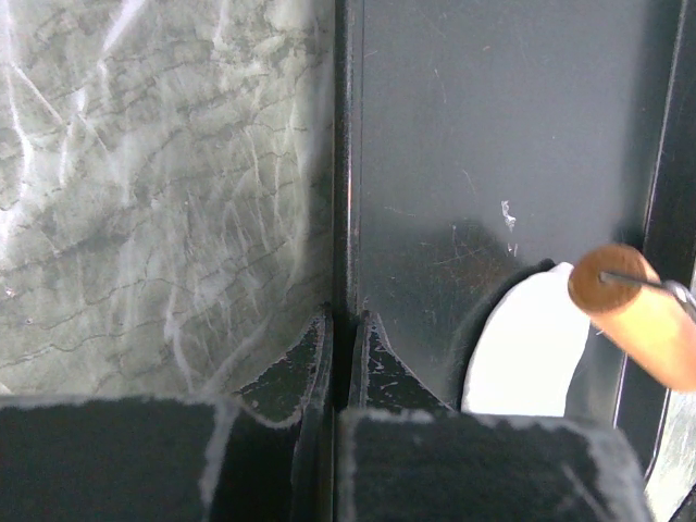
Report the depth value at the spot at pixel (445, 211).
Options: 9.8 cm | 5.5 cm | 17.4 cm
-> 17.4 cm
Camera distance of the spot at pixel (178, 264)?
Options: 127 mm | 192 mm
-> 127 mm
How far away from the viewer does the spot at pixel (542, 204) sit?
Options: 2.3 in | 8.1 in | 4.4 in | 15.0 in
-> 8.1 in
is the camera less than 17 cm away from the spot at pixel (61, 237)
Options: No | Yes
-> Yes
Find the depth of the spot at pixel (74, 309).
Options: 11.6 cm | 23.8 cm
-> 11.6 cm
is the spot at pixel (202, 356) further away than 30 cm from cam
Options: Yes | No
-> No
